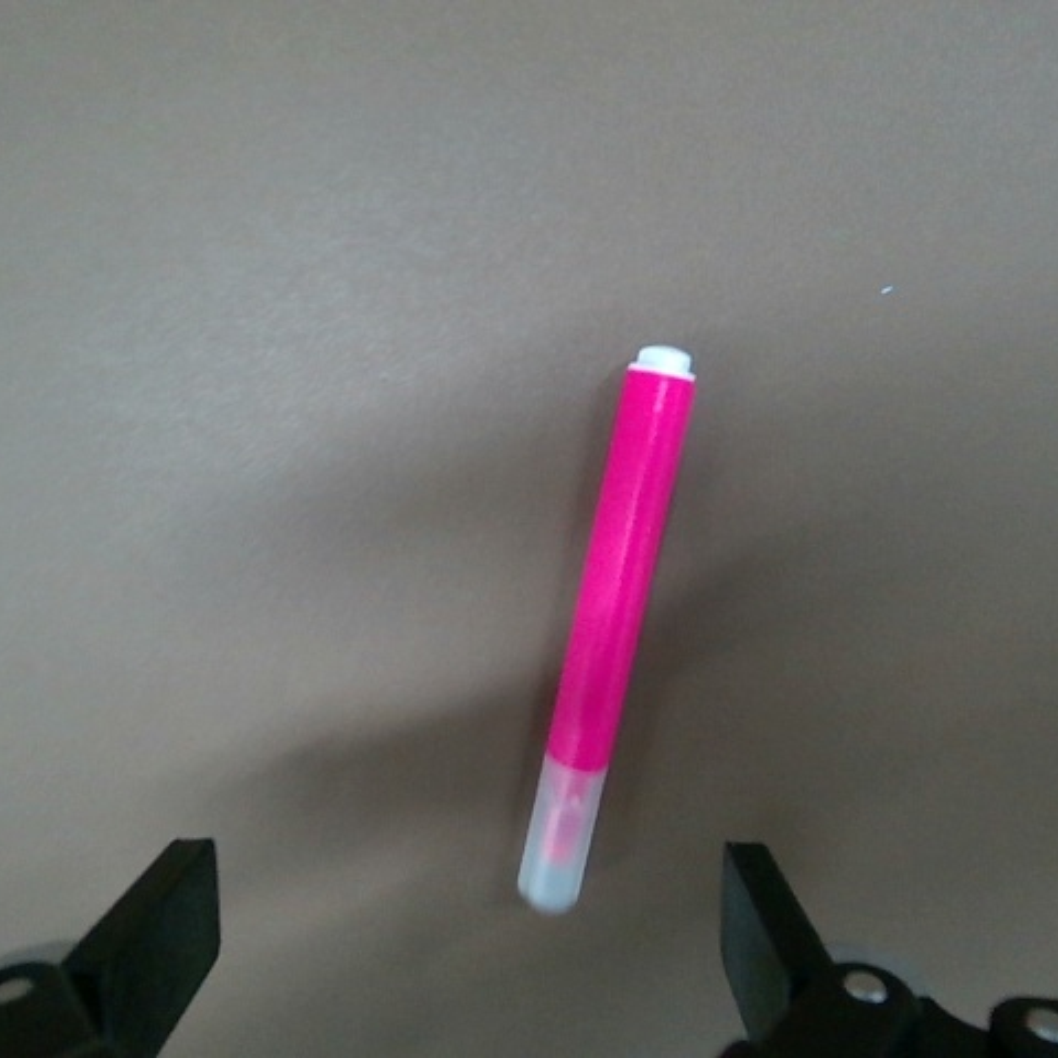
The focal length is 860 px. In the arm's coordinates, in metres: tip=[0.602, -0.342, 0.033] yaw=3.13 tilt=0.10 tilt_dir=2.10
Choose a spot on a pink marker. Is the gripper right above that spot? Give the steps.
Pink marker: at (660, 384)
Where the gripper would land: (474, 777)
Offset right in the image ≈ 0.041 m
Offset up in the image ≈ 0.089 m
Image right, in the arm's axes = (cos(yaw), sin(yaw)) = (cos(3.13), sin(3.13)) = (-1.000, 0.012)
Image up, in the arm's axes = (-sin(yaw), cos(yaw)) = (-0.012, -1.000)
Move = offset right * image right + offset up * image up = 0.041 * (-1.000, 0.012) + 0.089 * (-0.012, -1.000) = (-0.042, -0.089) m
Goal = tip + move = (0.602, -0.342) + (-0.042, -0.089) = (0.560, -0.431) m
Distance to move = sqrt((-0.042)^2 + (-0.089)^2) = 0.098 m
Lined up (within 0.02 m)? 0.098 >= 0.02, so no
